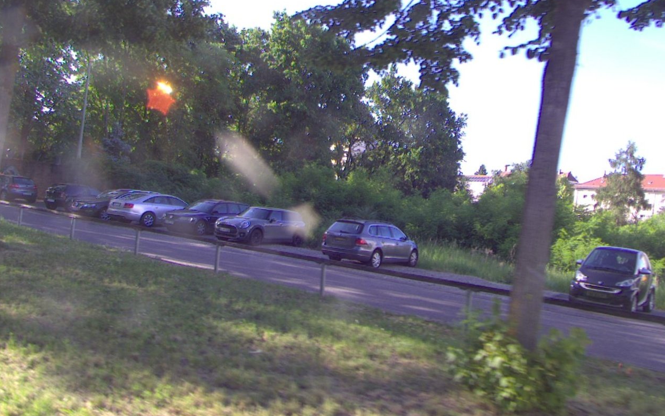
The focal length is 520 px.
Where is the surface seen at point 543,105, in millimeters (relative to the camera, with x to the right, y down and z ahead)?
(1764, -821, 4270)

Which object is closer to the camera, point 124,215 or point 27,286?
point 27,286

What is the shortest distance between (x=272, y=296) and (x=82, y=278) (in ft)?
9.27

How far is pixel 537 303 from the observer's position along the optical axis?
13.9 ft

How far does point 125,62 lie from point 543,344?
380 inches

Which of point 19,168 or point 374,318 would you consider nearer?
point 374,318

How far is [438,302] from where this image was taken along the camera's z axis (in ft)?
35.7

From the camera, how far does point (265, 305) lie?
7496 mm

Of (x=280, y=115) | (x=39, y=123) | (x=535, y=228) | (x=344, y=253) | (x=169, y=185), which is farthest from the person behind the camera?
(x=280, y=115)

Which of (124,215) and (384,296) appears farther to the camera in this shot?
(124,215)

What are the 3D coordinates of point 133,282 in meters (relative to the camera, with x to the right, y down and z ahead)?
(-3.05, 1.10, 8.21)

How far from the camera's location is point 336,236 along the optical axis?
53.4 ft

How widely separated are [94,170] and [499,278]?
85.7ft

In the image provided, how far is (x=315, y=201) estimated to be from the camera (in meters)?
29.1

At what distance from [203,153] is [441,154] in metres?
35.6

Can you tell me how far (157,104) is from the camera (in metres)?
47.0

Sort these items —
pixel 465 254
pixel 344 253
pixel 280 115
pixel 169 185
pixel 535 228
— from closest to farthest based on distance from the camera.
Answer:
pixel 535 228, pixel 344 253, pixel 465 254, pixel 169 185, pixel 280 115

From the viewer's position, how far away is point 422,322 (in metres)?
7.55

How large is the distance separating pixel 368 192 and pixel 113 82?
81.3 feet

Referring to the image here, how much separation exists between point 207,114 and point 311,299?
140 ft

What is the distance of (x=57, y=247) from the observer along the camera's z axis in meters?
11.3

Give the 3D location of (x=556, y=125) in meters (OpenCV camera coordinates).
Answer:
(1.84, -0.65, 4.19)

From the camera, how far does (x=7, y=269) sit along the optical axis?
27.0 ft
